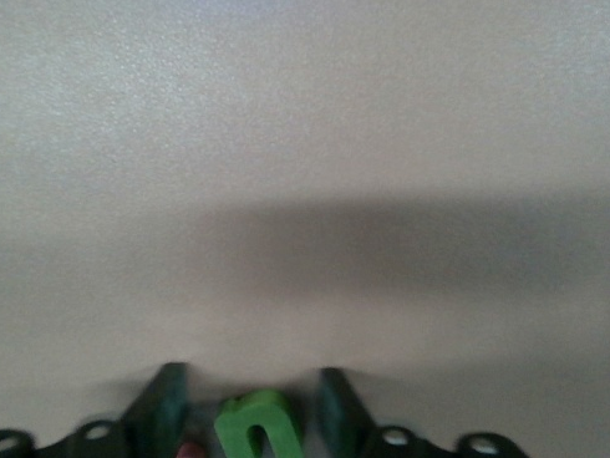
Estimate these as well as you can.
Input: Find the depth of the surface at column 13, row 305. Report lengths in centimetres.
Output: 15.2 centimetres or so.
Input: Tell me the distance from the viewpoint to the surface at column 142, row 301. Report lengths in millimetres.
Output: It's 152 millimetres away.
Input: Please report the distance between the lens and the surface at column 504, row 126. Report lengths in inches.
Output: Maybe 5.7 inches.
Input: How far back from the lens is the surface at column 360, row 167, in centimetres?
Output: 14.6 centimetres from the camera.
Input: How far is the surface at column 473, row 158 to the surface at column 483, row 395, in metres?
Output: The distance is about 0.075 metres.
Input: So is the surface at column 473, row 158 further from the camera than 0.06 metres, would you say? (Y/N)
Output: Y.
